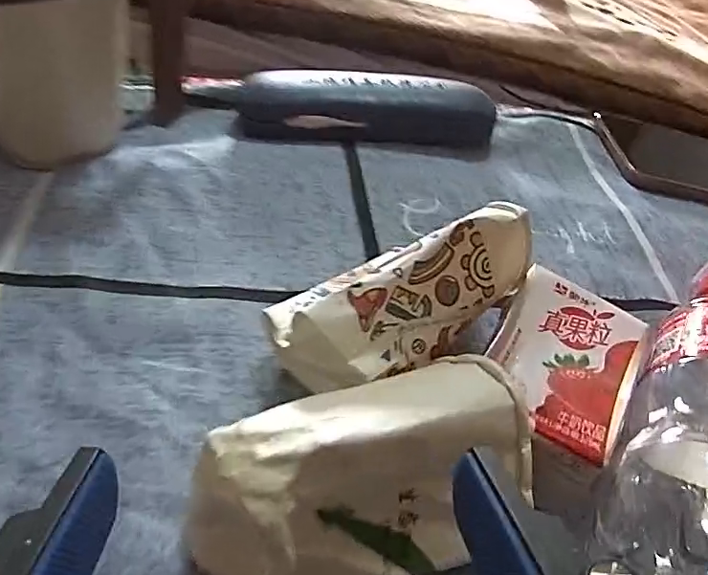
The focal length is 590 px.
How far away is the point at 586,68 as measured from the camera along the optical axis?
668 mm

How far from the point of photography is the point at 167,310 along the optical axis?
0.692 feet

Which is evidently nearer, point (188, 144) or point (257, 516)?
point (257, 516)

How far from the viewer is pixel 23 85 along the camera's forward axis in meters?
0.236

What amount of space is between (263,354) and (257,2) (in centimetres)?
49.8

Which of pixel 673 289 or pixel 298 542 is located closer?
pixel 298 542

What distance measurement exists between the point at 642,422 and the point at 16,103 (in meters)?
0.292

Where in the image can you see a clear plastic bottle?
[696,436]

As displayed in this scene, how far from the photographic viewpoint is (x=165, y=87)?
0.258 m

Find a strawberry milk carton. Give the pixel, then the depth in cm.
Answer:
[573,381], 17.4 cm

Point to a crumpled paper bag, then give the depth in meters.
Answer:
(349, 491), 0.139 meters

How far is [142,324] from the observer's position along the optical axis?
8.02 inches

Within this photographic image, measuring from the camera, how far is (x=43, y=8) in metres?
0.212

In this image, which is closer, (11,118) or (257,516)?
(257,516)

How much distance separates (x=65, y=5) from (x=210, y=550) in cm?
22.6

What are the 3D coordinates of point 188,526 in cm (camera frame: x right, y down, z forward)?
(-4.3, 6.4, 14.4)

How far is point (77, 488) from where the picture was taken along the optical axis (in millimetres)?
93

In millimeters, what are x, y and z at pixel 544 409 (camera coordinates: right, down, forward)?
(57, 35, 165)

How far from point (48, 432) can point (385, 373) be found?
0.350 feet

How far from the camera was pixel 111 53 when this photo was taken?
0.784 ft
